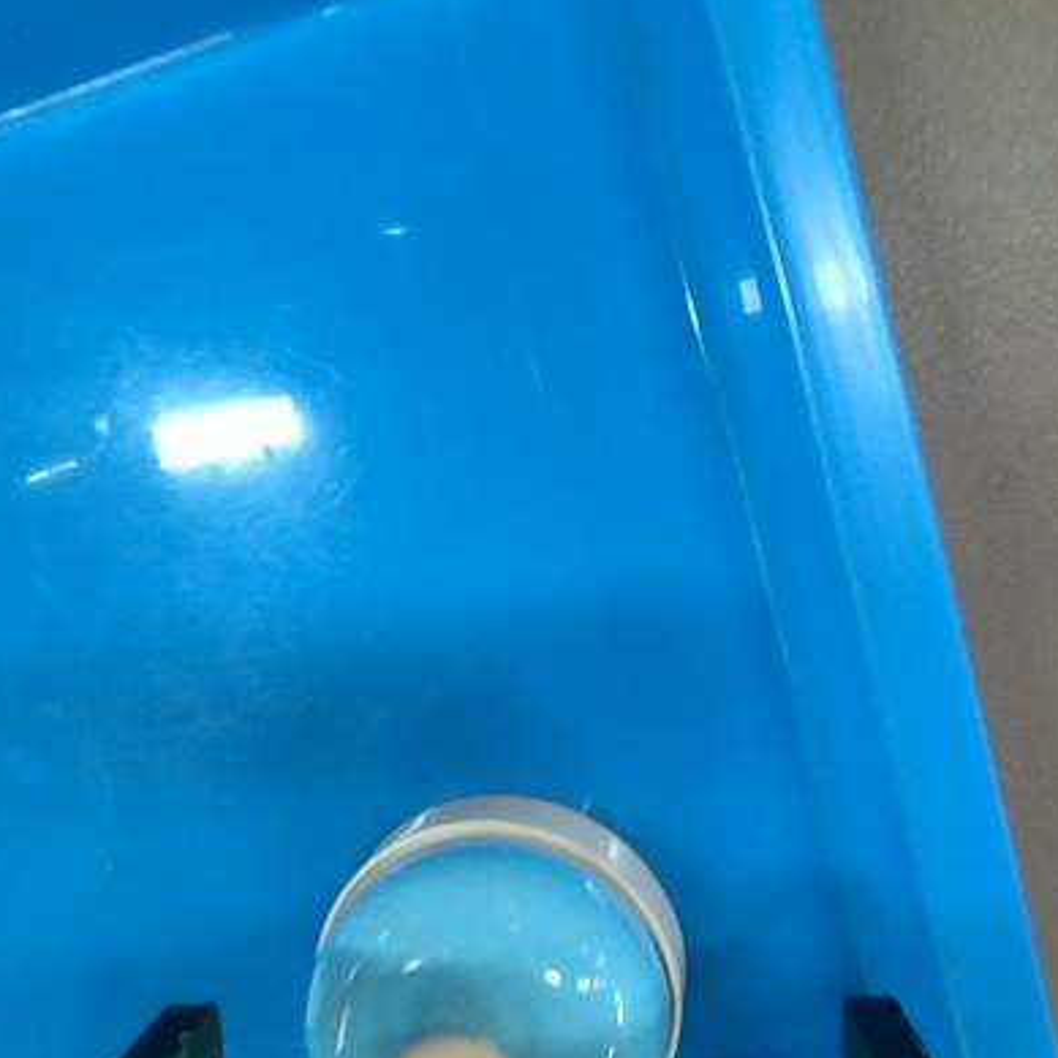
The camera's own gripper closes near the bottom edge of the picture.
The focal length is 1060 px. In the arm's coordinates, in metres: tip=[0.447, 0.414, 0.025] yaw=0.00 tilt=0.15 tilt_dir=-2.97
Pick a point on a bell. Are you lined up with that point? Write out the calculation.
Bell: pixel (496, 999)
Going straight down, the gripper lands at: (532, 1018)
Gap right in the image ≈ -0.004 m
Gap up in the image ≈ 0.007 m
Image right, in the arm's axes = (cos(yaw), sin(yaw)) = (cos(0.00), sin(0.00)) = (1.000, 0.000)
Image up, in the arm's axes = (-sin(yaw), cos(yaw)) = (0.000, 1.000)
Move = gap right * image right + gap up * image up = -0.004 * (1.000, 0.000) + 0.007 * (0.000, 1.000) = (-0.004, 0.007) m
Goal = tip + move = (0.447, 0.414) + (-0.004, 0.007) = (0.443, 0.421) m
Length of the move = sqrt((-0.004)^2 + 0.007^2) = 0.008 m
Lined up (within 0.02 m)? 0.008 < 0.02, so yes
